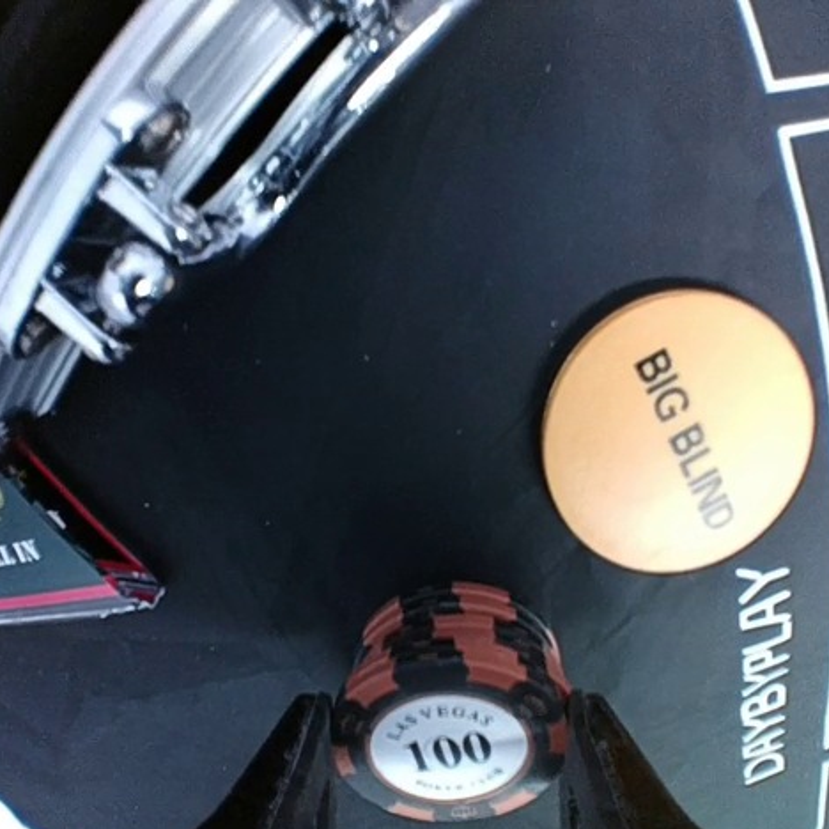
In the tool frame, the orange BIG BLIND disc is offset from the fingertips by 37 mm right, 45 mm up and 21 mm forward.
